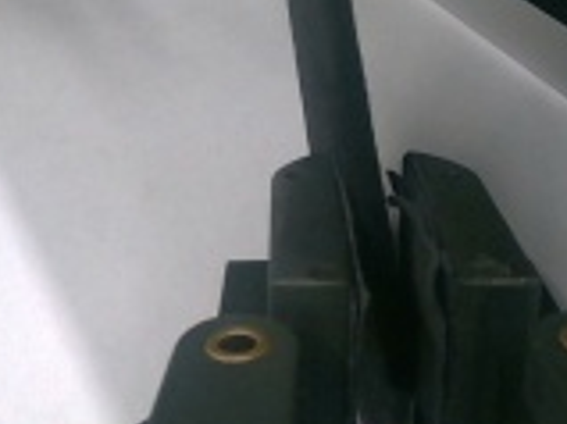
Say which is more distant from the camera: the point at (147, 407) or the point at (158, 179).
the point at (158, 179)
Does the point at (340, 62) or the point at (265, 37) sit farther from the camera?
the point at (265, 37)
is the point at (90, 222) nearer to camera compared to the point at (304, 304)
no
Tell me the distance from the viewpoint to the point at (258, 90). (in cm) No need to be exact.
roughly 19 centimeters
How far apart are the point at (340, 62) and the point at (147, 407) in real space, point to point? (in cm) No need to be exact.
roughly 8 centimeters
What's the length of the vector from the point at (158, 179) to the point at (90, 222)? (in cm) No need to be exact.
roughly 2 centimeters
